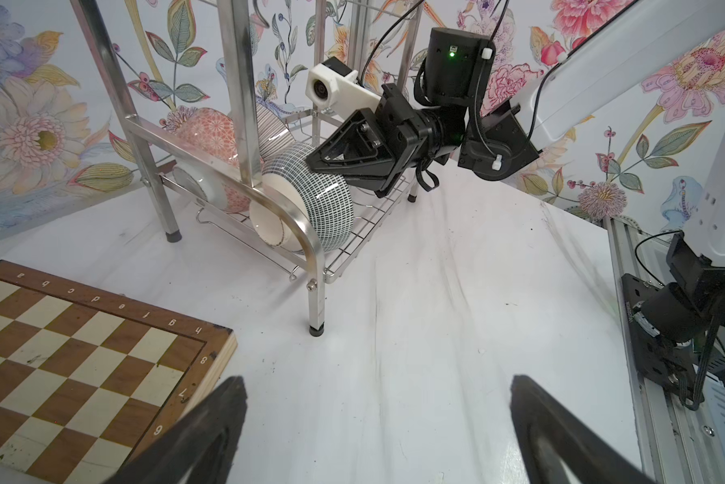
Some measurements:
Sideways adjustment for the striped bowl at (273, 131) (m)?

left: 0.122 m

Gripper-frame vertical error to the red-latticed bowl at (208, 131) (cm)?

up: 5.3 cm

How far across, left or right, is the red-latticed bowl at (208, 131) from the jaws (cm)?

left: 16.7 cm

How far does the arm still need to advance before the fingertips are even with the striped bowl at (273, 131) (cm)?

28.7 cm

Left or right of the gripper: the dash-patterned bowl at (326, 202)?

left

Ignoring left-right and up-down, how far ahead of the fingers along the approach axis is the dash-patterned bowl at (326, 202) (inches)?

7.2 in

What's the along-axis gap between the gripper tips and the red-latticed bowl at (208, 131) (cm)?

23.0 cm

